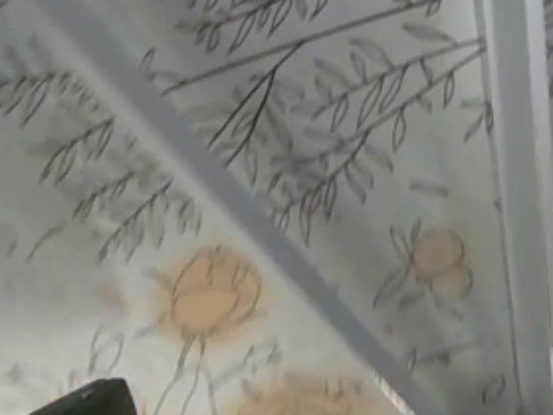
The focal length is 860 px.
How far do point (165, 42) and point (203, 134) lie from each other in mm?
17

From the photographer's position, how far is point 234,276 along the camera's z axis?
6.60 inches

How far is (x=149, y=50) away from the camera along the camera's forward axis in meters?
0.149

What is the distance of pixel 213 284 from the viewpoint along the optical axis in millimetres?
168

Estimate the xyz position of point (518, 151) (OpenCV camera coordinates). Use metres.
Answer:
(0.046, -0.010, 0.159)

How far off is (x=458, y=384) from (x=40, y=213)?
0.092 meters

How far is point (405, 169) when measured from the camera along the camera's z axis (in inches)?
6.29

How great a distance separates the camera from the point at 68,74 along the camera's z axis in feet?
0.493

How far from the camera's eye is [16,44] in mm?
148

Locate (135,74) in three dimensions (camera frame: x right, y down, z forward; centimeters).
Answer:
(-2.3, -2.2, 15.1)

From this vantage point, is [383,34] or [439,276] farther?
[439,276]

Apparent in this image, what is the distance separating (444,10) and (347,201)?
0.126ft

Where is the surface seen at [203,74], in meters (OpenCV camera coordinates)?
(-0.012, -0.022, 0.151)

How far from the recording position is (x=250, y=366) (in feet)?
0.578

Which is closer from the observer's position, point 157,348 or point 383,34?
point 383,34

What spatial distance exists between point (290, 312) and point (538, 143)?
58 mm

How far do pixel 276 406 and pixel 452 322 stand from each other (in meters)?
0.041

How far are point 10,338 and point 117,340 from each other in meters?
0.020

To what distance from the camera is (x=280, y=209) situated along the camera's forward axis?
0.532 ft

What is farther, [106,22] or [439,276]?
[439,276]

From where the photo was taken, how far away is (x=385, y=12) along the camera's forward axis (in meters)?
0.148
